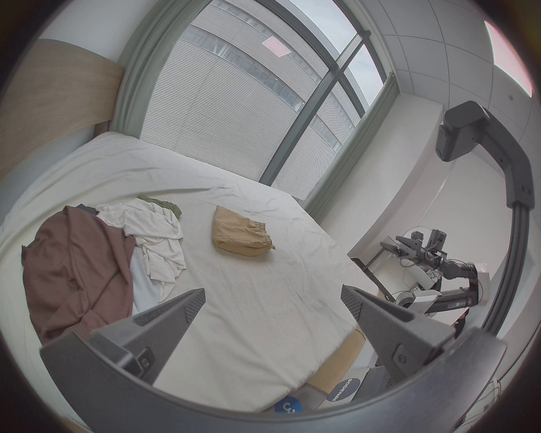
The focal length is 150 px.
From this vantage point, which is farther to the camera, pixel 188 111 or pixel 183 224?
pixel 188 111

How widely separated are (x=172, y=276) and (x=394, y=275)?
9.416 ft

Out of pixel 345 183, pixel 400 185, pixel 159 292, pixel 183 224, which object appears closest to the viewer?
pixel 159 292

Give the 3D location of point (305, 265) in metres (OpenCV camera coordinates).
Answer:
(0.166, 0.238, 0.681)

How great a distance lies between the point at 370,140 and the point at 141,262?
2684mm

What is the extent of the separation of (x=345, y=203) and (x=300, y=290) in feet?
6.11

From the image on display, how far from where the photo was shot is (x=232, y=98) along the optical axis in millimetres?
1041

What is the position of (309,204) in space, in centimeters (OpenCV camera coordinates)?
(54.5, -17.5, 203.4)

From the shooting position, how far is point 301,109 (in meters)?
1.39

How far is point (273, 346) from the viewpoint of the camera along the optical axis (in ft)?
0.97

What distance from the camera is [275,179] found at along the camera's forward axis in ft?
5.62

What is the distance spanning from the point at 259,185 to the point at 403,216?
237.3 centimetres

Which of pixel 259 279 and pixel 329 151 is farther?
pixel 329 151

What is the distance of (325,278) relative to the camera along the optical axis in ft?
2.22

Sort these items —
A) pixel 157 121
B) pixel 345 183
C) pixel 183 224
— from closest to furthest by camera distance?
pixel 183 224
pixel 157 121
pixel 345 183

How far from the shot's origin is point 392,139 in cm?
158.3

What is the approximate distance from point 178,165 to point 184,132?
44.9cm

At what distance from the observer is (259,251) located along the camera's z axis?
0.56 m

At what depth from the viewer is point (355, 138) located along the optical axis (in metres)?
1.66

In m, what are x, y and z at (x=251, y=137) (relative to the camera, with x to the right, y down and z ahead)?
(-0.197, -0.797, 1.359)

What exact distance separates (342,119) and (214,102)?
1.56 metres

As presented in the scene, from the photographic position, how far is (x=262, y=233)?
0.59m

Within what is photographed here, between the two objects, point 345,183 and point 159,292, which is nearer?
point 159,292
